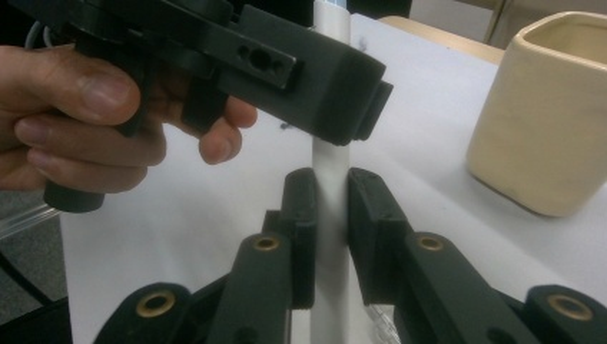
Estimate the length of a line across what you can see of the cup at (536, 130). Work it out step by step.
Physical size ≈ 12.8 cm
Opposite edges: (536, 22), (536, 211)
Size in the image = 211 − 22 = 189 px
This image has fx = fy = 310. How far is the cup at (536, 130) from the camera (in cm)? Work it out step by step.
Distance = focal length × physical size / size in the image = 310 × 12.8 / 189 = 21.0 cm
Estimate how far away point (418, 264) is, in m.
0.061
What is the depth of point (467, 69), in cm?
39.6
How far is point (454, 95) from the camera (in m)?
0.353
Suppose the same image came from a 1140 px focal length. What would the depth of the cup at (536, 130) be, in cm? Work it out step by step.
Distance = focal length × physical size / size in the image = 1140 × 12.8 / 189 = 77.2 cm
